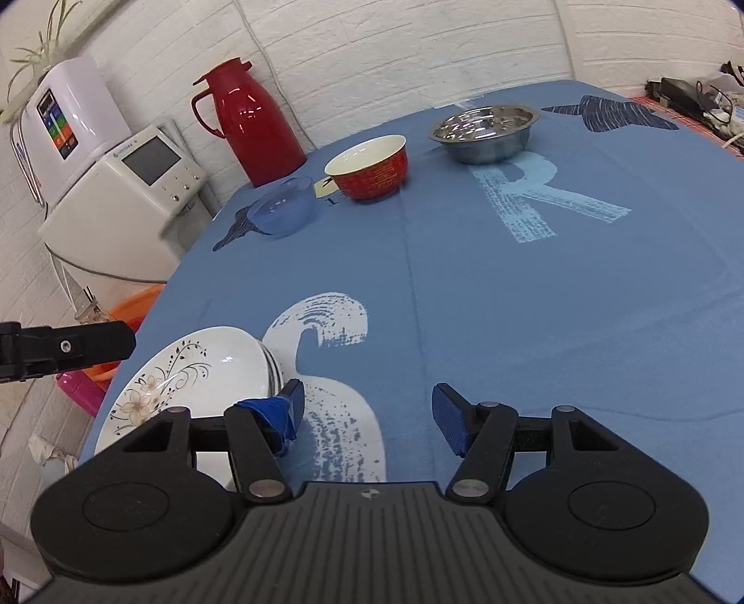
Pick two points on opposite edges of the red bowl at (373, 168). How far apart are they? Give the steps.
Actual size ≈ 9.0 cm
Edges: (335, 182), (406, 156)
Size in pixels = √((406 − 335)² + (182 − 156)²) = 76 px
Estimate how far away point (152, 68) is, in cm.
59.3
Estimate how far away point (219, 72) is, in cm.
55.5
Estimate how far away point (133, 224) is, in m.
0.633
